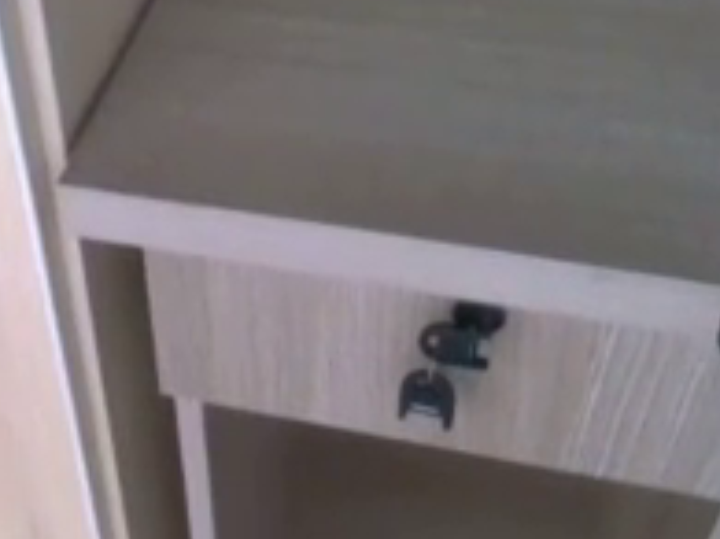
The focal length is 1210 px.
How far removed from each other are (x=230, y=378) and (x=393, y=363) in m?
0.081

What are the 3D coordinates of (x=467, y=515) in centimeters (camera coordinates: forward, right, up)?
(100.2, 8.7, -20.4)

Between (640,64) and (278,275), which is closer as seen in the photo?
(278,275)

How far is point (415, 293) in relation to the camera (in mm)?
490

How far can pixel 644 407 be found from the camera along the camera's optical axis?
1.709 ft

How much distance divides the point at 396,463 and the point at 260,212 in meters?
0.598

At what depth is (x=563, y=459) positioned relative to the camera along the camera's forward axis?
0.552 meters

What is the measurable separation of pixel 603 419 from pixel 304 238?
0.516ft

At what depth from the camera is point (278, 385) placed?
0.548 m

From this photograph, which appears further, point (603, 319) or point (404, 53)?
point (404, 53)

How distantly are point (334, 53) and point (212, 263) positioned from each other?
0.358 ft

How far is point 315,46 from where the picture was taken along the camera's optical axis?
0.540 metres

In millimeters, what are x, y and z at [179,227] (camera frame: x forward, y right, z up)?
(475, -71, 16)

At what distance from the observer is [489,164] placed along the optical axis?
1.621ft

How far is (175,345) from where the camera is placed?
545mm

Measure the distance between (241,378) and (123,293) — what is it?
2.78 inches

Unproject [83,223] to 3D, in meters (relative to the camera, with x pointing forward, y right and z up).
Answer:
(0.481, -0.111, 0.018)

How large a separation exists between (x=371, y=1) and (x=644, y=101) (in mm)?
128

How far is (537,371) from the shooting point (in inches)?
20.24

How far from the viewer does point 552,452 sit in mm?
551
